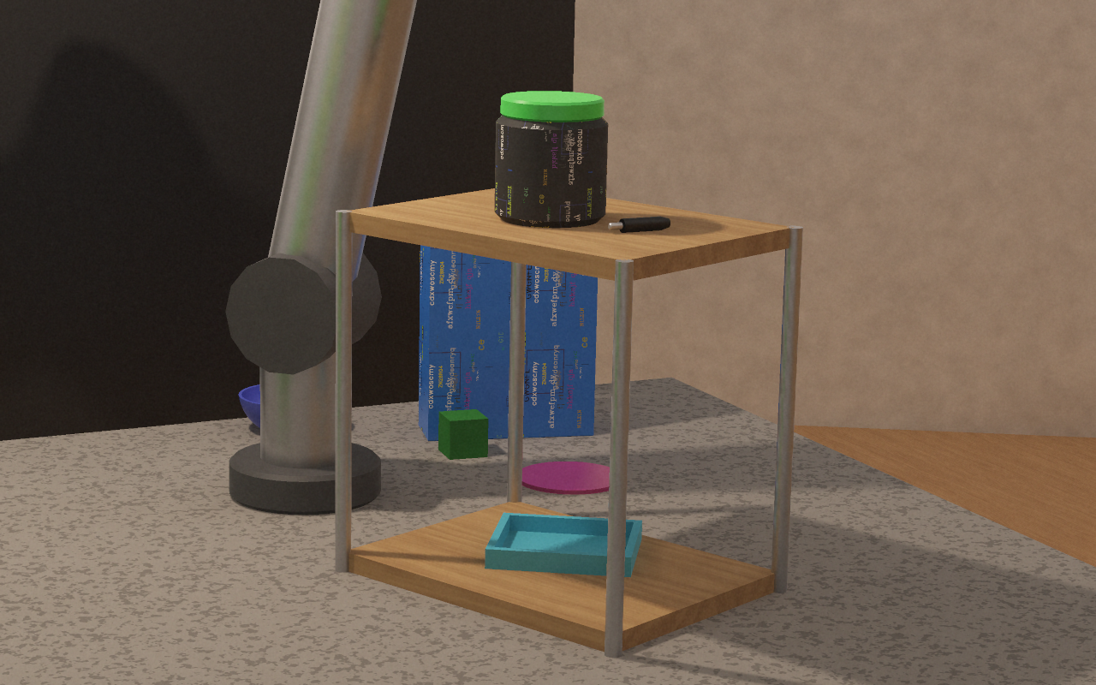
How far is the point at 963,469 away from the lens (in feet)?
17.429

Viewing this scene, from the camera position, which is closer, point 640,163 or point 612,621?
point 612,621

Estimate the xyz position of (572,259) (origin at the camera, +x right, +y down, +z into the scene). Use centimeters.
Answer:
(1.8, -6.0, 171.6)

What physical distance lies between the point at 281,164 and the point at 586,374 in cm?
51.6

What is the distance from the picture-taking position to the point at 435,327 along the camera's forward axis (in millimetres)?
2303

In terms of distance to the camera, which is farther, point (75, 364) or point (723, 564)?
point (75, 364)

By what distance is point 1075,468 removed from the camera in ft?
17.519

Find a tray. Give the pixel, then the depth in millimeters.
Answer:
(556,545), 1944 millimeters

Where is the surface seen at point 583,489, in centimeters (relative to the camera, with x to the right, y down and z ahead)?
(3.2, 13.3, 215.9)

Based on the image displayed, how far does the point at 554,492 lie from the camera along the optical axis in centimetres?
215.8

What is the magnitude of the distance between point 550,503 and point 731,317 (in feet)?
11.577

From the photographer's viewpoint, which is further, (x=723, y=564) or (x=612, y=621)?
(x=723, y=564)

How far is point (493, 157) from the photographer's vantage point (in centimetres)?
277.5

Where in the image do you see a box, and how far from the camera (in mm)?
(481, 345), 2317 mm

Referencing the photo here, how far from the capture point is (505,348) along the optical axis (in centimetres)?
232.2

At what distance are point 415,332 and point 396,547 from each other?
858 mm

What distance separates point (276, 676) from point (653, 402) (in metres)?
0.886

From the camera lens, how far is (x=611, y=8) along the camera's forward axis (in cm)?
549.2

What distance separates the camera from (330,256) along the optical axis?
6.730 ft
